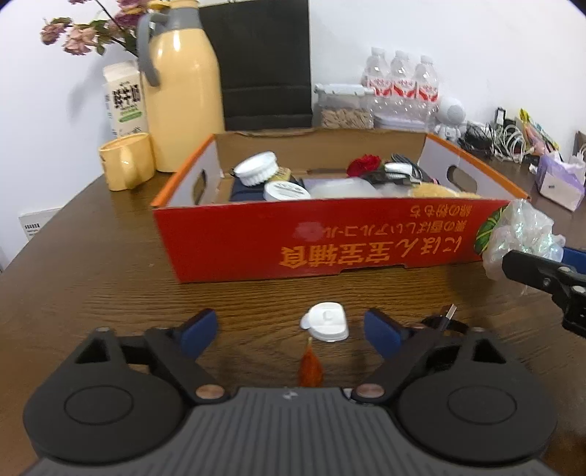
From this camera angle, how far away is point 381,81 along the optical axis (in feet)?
1.696

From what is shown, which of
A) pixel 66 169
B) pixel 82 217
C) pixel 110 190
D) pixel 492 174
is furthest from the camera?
pixel 66 169

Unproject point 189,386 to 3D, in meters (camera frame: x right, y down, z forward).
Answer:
(-0.026, 0.037, 0.060)

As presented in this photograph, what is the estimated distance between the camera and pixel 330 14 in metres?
0.460

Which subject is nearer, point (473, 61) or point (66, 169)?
point (473, 61)

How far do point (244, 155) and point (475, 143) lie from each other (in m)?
0.594

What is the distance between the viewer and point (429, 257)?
0.693ft

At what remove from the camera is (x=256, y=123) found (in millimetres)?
519

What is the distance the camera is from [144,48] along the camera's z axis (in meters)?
0.275

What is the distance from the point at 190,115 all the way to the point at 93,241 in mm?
246

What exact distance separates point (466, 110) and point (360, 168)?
58.8cm

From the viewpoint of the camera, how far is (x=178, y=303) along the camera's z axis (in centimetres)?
19.4

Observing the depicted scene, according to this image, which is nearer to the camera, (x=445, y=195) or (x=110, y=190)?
(x=445, y=195)

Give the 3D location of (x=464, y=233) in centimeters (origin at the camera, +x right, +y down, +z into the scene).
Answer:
(14.5, -1.0, 19.7)

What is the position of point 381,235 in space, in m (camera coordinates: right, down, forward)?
(0.065, -0.007, 0.191)

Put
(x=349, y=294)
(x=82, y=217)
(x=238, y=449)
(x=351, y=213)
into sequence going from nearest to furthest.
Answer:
(x=238, y=449), (x=351, y=213), (x=349, y=294), (x=82, y=217)

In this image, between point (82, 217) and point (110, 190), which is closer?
point (82, 217)

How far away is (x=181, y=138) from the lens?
0.396 meters

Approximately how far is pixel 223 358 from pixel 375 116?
56.2 cm

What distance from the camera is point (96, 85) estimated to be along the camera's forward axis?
1.696 feet

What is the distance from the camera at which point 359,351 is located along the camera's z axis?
0.159 m

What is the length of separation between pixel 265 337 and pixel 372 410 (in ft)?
0.414

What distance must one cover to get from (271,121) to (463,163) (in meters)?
0.376
